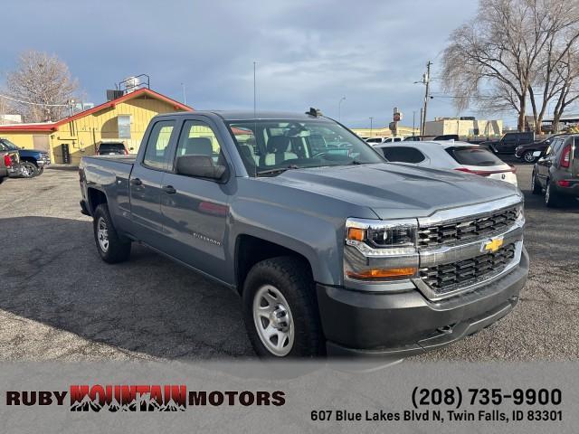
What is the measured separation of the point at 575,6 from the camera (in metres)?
38.5

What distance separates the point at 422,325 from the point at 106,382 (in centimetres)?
219

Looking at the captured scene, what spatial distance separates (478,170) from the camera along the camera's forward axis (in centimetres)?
762

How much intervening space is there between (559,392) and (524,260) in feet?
3.03

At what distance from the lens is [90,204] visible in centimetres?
636

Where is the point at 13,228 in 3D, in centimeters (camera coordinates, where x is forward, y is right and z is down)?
(870, -535, 22)

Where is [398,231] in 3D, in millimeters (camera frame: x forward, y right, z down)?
(2504, 608, 83)

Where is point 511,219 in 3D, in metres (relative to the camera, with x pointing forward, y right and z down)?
(3.15, 1.56, 0.02)

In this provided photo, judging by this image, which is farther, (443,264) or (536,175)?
(536,175)

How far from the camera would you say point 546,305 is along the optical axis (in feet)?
14.3

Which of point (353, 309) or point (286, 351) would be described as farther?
point (286, 351)

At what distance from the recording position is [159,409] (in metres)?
2.87

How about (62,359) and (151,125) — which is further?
(151,125)

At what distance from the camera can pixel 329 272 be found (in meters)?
2.58

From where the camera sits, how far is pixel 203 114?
4.07 m

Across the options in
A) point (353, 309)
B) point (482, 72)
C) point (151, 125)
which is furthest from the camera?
point (482, 72)

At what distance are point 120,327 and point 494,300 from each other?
309cm

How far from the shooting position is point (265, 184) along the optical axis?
3.16 m

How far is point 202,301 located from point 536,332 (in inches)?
122

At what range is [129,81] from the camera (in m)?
32.7

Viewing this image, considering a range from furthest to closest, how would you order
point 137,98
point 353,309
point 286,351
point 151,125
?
point 137,98
point 151,125
point 286,351
point 353,309

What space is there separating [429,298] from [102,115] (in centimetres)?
3412

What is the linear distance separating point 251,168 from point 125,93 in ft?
107
